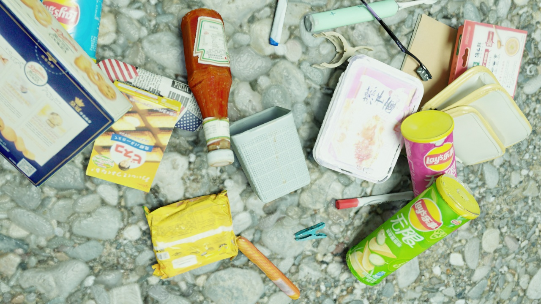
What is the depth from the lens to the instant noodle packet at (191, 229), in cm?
57.5
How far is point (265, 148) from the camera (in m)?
0.518
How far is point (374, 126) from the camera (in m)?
0.573
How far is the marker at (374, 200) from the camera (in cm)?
65.9
